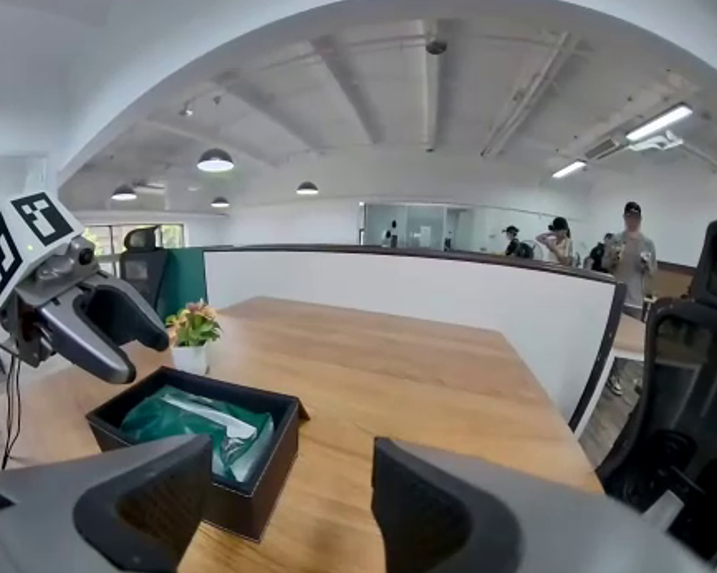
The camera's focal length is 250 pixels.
<question>depth check: the spot at (95, 194) vs the box located at (245, 502), which is farther</question>
<answer>The spot at (95, 194).</answer>
<question>How far from the box located at (245, 502) is the spot at (350, 442), in m? A rough figure will do.</question>
<answer>0.20 metres.</answer>
<question>distance camera the spot at (482, 409)
(Unit: m) A rough figure will do.</question>
<answer>0.41 metres.</answer>
<question>Which is nearer to the camera, would you say: the spot at (350, 442) or the spot at (90, 360)?</question>
<answer>The spot at (90, 360).</answer>
